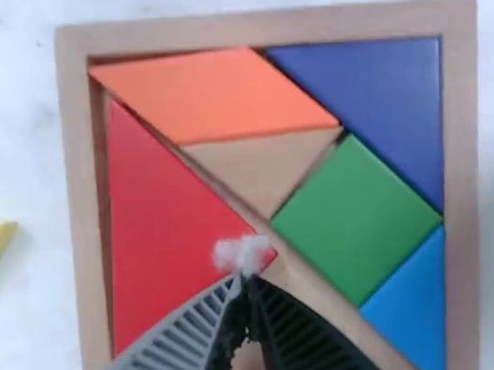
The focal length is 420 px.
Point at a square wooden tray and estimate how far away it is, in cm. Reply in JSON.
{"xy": [72, 174], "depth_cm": 13.5}
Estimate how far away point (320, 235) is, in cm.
12.2
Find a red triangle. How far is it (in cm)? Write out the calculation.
Position in the image: (161, 240)
Edge pixels: (110, 228), (248, 224)
Span in pixels = √((248 − 110)² + (228 − 224)²) = 138 px
True span ≈ 4.4 cm
Depth = focal length × true span / span in pixels = 420 × 4.4 / 138 = 13.4 cm
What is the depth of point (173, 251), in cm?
12.7
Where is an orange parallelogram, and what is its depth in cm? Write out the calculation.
Position in the image: (216, 92)
Edge pixels: (208, 50), (219, 140)
Span in pixels = √((219 − 208)² + (140 − 50)²) = 91 px
True span ≈ 2.6 cm
Depth = focal length × true span / span in pixels = 420 × 2.6 / 91 = 12.0 cm
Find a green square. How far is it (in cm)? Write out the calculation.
Position in the image: (354, 221)
Edge pixels: (308, 177), (401, 263)
Span in pixels = √((401 − 308)² + (263 − 177)²) = 127 px
True span ≈ 3.6 cm
Depth = focal length × true span / span in pixels = 420 × 3.6 / 127 = 11.9 cm
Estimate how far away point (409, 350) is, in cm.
12.2
